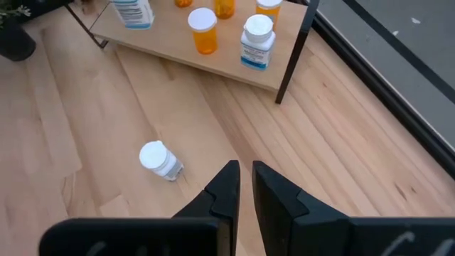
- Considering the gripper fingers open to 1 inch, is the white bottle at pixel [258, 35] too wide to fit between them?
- yes
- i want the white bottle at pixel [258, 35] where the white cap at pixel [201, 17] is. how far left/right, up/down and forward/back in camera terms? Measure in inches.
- left: 3.4 inches, up: 1.8 inches and forward: 1.5 inches
